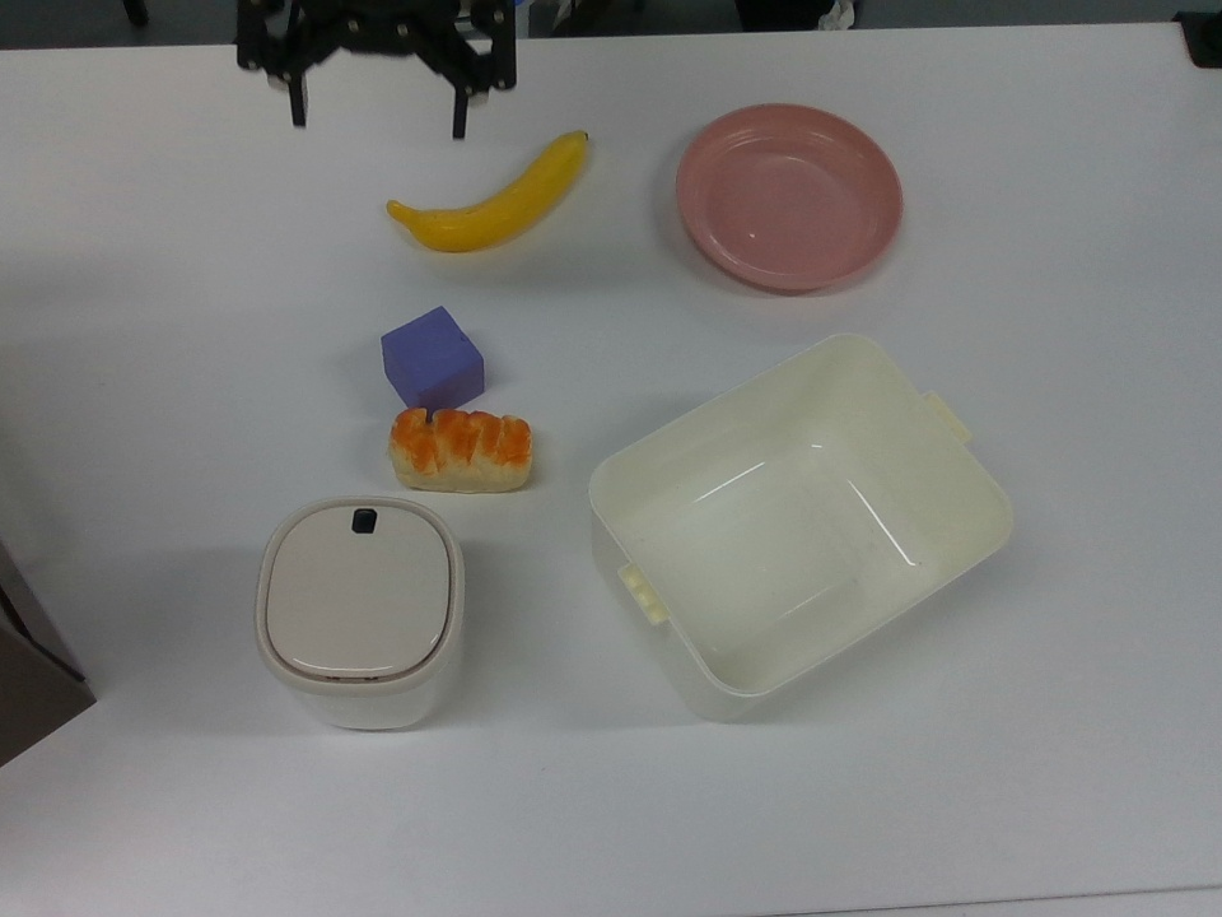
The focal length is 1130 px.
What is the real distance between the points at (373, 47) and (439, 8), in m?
0.05
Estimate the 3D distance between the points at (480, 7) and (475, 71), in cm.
4.6
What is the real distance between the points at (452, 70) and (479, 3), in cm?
4.1
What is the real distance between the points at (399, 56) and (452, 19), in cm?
3.9
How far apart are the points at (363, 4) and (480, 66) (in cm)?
9.9
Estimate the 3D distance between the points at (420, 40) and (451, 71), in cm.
2.8
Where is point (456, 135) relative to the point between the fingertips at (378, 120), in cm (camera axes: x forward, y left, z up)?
-0.3, -4.6, -1.0
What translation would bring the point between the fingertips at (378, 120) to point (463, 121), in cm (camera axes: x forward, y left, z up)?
-0.8, -5.1, -0.3
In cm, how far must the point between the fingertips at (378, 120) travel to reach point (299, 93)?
5.3
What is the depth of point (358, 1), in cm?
54.9
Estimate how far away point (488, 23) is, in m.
0.60
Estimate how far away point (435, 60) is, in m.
0.61
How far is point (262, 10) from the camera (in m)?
0.58
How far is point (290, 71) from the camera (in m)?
0.62
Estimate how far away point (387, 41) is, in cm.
60.3
